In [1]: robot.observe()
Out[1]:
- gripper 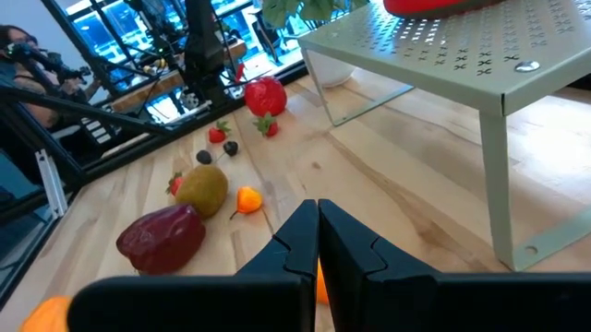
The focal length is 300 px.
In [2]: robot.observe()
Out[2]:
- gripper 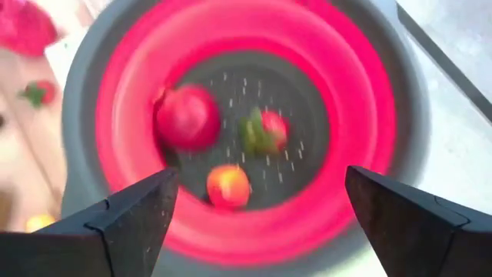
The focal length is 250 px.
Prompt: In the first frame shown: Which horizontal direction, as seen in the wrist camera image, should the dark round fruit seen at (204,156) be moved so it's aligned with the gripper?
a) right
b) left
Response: a

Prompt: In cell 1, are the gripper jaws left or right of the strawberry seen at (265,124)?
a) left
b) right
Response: b

